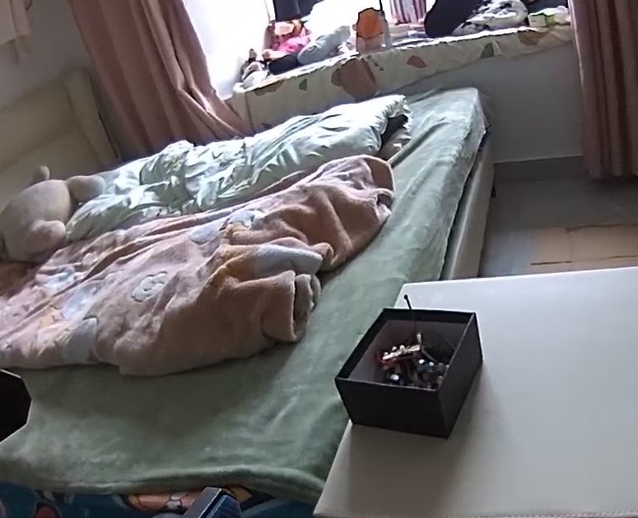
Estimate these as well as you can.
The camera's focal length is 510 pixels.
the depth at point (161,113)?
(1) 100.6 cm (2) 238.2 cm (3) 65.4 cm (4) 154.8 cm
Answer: 2
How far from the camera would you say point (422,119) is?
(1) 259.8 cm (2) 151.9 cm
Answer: 2
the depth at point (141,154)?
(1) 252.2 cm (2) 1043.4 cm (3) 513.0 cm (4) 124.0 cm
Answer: 1
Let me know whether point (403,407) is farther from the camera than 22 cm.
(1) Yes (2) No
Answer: 1
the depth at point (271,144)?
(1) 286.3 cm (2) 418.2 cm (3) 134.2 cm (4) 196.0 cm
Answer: 3
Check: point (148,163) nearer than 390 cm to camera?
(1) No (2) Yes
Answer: 2
